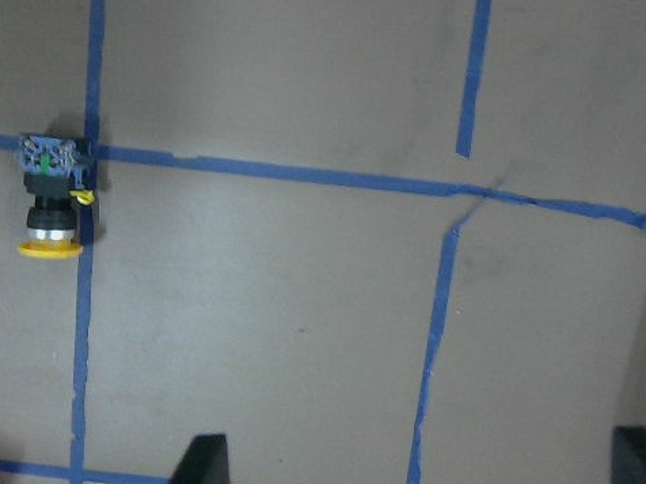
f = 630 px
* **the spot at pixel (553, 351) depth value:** 429 millimetres
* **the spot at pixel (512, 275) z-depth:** 420 millimetres
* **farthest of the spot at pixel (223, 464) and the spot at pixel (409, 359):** the spot at pixel (409, 359)
